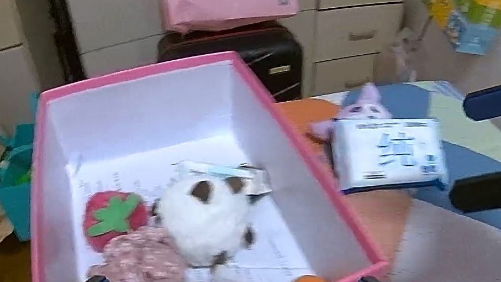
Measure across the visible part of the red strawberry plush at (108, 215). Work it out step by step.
Physical span ≈ 6.1 cm
Edge pixels: (83, 231), (141, 196)
Apparent span = √((141 − 83)² + (231 − 196)²) = 68 px
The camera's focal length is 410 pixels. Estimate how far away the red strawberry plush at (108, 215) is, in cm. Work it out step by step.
Distance from the camera = focal length × physical span ÷ apparent span = 410 × 6.1 ÷ 68 = 36.8 cm
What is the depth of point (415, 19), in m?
1.19
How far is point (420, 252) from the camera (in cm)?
35.7
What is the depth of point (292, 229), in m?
0.37
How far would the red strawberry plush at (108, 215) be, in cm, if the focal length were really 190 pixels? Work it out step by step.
Distance from the camera = focal length × physical span ÷ apparent span = 190 × 6.1 ÷ 68 = 17.0 cm
